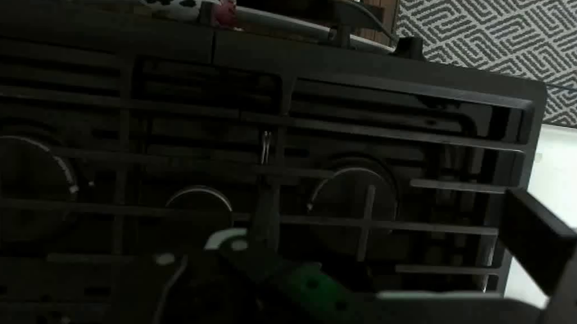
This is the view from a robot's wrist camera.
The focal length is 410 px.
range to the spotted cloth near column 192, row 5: 53.1 cm
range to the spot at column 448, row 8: 152.3 cm
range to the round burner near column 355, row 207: 48.8 cm
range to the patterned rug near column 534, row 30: 158.0 cm
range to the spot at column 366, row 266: 49.4 cm
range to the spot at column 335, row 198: 48.5 cm
